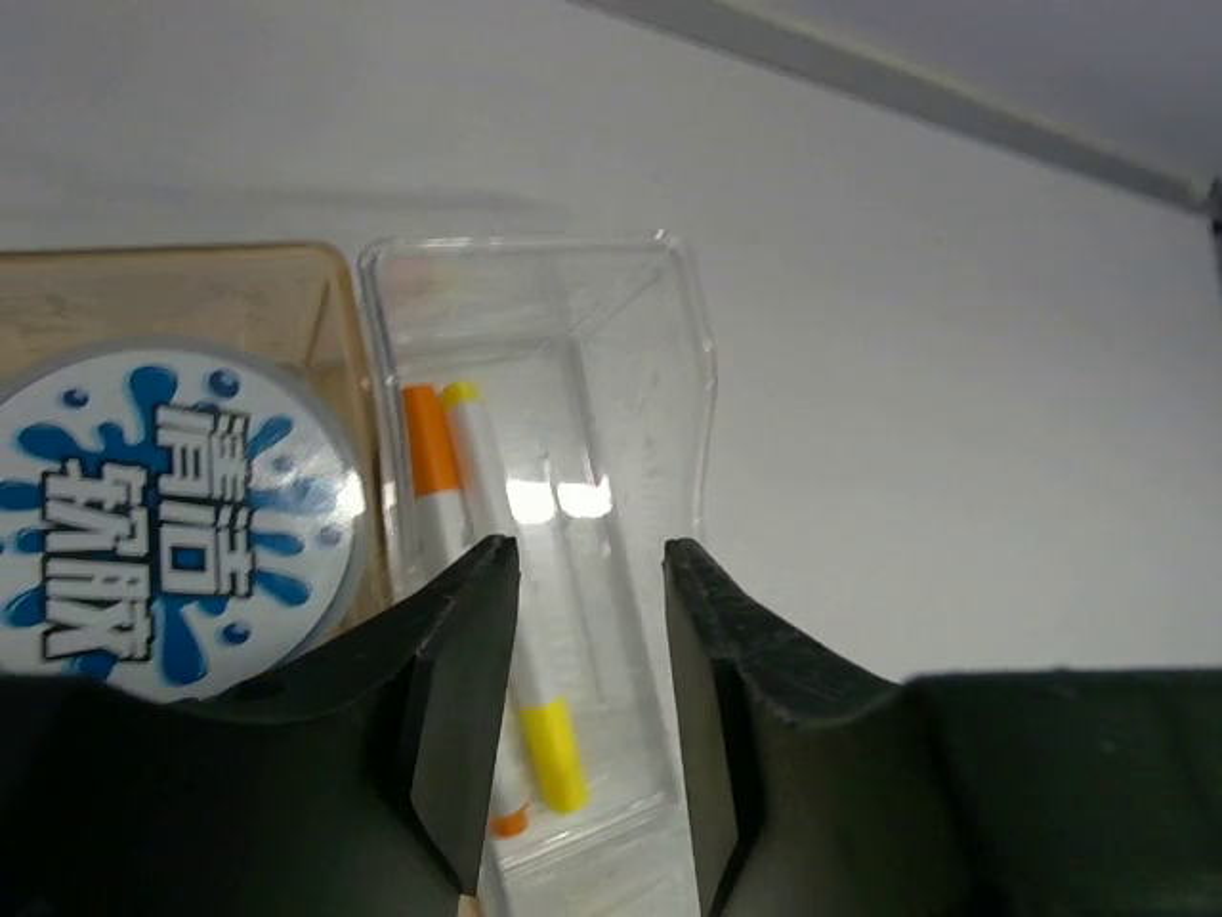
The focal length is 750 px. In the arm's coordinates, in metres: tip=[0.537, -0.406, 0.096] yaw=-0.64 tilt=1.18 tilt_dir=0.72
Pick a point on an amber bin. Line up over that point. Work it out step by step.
Amber bin: at (249, 256)
Spot straight below the gripper: (481, 582)
Gap right in the picture ≈ -0.067 m
Gap up in the picture ≈ 0.051 m
Picture right, in the arm's axes = (cos(yaw), sin(yaw)) = (cos(-0.64), sin(-0.64)) = (0.802, -0.597)
Picture up, in the arm's axes = (-sin(yaw), cos(yaw)) = (0.597, 0.802)
Move = gap right × picture right + gap up × picture up = -0.067 × (0.802, -0.597) + 0.051 × (0.597, 0.802) = (-0.023, 0.081) m
Goal = tip + move = (0.537, -0.406) + (-0.023, 0.081) = (0.514, -0.325) m
Length of the move = √((-0.023)² + 0.081²) = 0.084 m
Lined up before moving (within 0.02 m)? 0.084 ≥ 0.02, so no
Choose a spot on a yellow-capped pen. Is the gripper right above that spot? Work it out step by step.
Yellow-capped pen: at (552, 753)
Spot straight below the gripper: (481, 582)
Gap right in the picture ≈ 0.018 m
Gap up in the picture ≈ -0.046 m
Picture right, in the arm's axes = (cos(yaw), sin(yaw)) = (cos(-0.64), sin(-0.64)) = (0.802, -0.597)
Picture up, in the arm's axes = (-sin(yaw), cos(yaw)) = (0.597, 0.802)
Move = gap right × picture right + gap up × picture up = 0.018 × (0.802, -0.597) + (-0.046) × (0.597, 0.802) = (-0.013, -0.048) m
Goal = tip + move = (0.537, -0.406) + (-0.013, -0.048) = (0.524, -0.454) m
Length of the move = √((-0.013)² + (-0.048)²) = 0.050 m
Lined up (within 0.02 m)? 0.050 ≥ 0.02, so no
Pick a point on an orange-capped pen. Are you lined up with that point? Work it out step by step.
Orange-capped pen: at (432, 455)
Spot straight below the gripper: (481, 582)
Gap right in the picture ≈ -0.019 m
Gap up in the picture ≈ 0.032 m
Picture right, in the arm's axes = (cos(yaw), sin(yaw)) = (cos(-0.64), sin(-0.64)) = (0.802, -0.597)
Picture up, in the arm's axes = (-sin(yaw), cos(yaw)) = (0.597, 0.802)
Move = gap right × picture right + gap up × picture up = -0.019 × (0.802, -0.597) + 0.032 × (0.597, 0.802) = (0.004, 0.037) m
Goal = tip + move = (0.537, -0.406) + (0.004, 0.037) = (0.541, -0.369) m
Length of the move = √(0.004² + 0.037²) = 0.037 m
Lined up (within 0.02 m)? 0.037 ≥ 0.02, so no
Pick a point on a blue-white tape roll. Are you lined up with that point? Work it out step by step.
Blue-white tape roll: at (172, 507)
Spot straight below the gripper: (481, 582)
Gap right in the picture ≈ -0.073 m
Gap up in the picture ≈ 0.003 m
Picture right, in the arm's axes = (cos(yaw), sin(yaw)) = (cos(-0.64), sin(-0.64)) = (0.802, -0.597)
Picture up, in the arm's axes = (-sin(yaw), cos(yaw)) = (0.597, 0.802)
Move = gap right × picture right + gap up × picture up = -0.073 × (0.802, -0.597) + 0.003 × (0.597, 0.802) = (-0.057, 0.046) m
Goal = tip + move = (0.537, -0.406) + (-0.057, 0.046) = (0.480, -0.360) m
Length of the move = √((-0.057)² + 0.046²) = 0.073 m
Lined up (within 0.02 m)? 0.073 ≥ 0.02, so no
